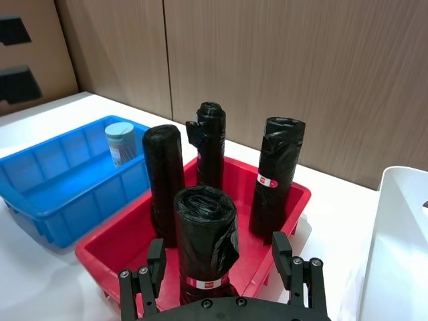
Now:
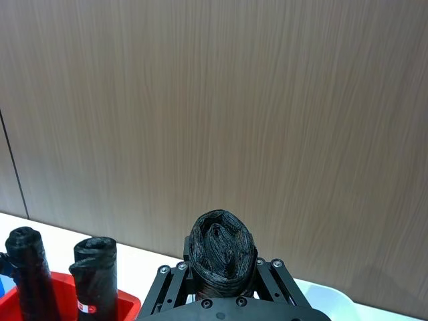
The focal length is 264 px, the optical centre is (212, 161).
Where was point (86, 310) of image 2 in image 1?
[268, 184]
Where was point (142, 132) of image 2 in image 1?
[319, 22]
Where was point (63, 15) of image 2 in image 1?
out of view
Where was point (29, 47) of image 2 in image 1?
out of view
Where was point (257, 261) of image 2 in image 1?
on the gripper
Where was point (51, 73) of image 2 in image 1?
out of view
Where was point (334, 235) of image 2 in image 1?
out of view
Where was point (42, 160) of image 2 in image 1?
[196, 60]
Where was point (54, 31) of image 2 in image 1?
out of view
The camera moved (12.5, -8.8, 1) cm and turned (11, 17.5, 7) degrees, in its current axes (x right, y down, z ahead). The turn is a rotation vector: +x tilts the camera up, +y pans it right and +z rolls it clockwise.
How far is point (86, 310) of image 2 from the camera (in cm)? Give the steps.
Match in image 1: (268, 184)
Lens distortion: small
With the camera's turn undone = (268, 184) rotated by (-11, -17.5, -7) degrees = (193, 234)
Parallax in x = 193 - 86 = 107 px
Pixels from centre = 193 - 212 = -19 px
Depth = (focal length × move right - pixels from centre × move ahead) / parallax = (264 × 12.5 - (-19) × 1) / 107 = (3300 - (-19)) / 107 = 3319 / 107 = 31.0 cm
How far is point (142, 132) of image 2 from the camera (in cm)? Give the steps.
Match in image 1: (319, 22)
Lens distortion: small
With the camera's turn undone = (319, 22) rotated by (-11, -17.5, -7) degrees = (216, 82)
Parallax in x = 216 - 142 = 74 px
Pixels from centre = 216 - 212 = 4 px
Depth = (focal length × move right - pixels from centre × move ahead) / parallax = (264 × 12.5 - 4 × 1) / 74 = (3300 - 4) / 74 = 3296 / 74 = 44.5 cm
